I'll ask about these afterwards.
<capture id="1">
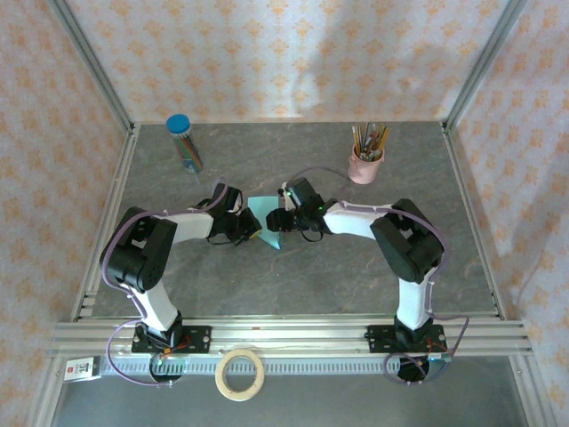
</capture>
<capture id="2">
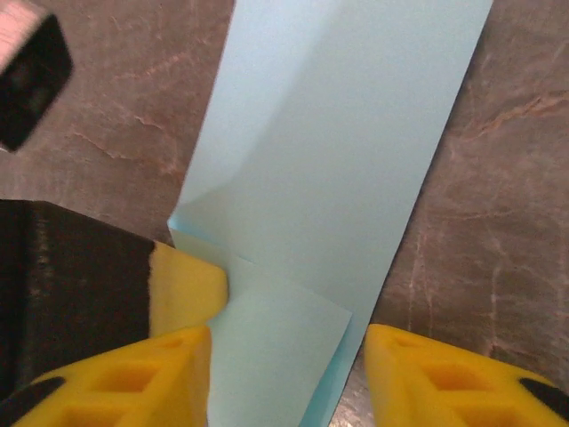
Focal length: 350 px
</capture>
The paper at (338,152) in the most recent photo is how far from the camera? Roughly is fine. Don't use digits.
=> One hundred twenty-one millimetres
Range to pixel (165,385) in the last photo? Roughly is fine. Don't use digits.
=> Sixty-three millimetres
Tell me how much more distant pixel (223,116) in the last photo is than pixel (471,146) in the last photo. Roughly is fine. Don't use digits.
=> Forty-eight millimetres
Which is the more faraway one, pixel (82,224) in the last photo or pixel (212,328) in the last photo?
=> Pixel (212,328) in the last photo
